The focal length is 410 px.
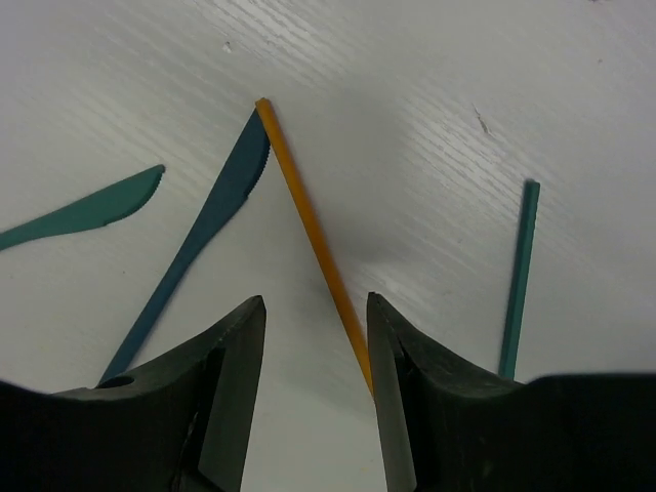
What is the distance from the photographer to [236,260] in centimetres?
17.5

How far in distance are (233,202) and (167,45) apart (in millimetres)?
61

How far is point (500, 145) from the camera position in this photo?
0.148 meters

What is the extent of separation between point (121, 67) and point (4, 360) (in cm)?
16.7

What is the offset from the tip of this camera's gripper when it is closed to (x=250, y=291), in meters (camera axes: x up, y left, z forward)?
(0.000, 0.030, 0.031)

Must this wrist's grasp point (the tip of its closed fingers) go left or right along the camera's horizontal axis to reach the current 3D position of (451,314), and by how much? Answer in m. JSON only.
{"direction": "right", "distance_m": 0.058}

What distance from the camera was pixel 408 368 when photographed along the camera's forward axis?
8.0 centimetres

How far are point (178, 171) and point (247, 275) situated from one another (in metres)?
0.052

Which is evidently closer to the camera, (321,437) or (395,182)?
(395,182)

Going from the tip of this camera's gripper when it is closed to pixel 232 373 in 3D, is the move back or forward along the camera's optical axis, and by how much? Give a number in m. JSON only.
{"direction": "back", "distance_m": 0.059}

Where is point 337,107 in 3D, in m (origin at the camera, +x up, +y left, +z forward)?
(0.052, -0.003, 0.148)

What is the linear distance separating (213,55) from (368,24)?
56mm

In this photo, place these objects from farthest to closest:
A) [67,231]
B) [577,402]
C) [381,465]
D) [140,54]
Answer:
[67,231], [140,54], [381,465], [577,402]

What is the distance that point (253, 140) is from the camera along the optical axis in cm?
15.5

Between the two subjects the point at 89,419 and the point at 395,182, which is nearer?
the point at 89,419

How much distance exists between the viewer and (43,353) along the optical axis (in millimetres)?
205

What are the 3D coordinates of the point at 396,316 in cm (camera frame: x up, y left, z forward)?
(-1.9, -1.8, 11.3)

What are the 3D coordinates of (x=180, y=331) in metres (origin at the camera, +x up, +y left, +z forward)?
(-0.039, 0.071, 0.192)

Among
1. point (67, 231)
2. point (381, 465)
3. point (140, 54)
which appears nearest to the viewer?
point (381, 465)

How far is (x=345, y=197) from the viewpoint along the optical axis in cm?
16.1

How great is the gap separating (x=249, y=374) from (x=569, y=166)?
0.134 meters

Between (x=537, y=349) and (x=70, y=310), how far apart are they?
21.9 cm

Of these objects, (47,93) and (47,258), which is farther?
(47,258)

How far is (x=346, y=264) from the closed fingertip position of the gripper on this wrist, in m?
0.029

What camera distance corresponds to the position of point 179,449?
0.062 m

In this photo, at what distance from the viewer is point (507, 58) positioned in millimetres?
137

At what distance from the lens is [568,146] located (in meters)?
0.146
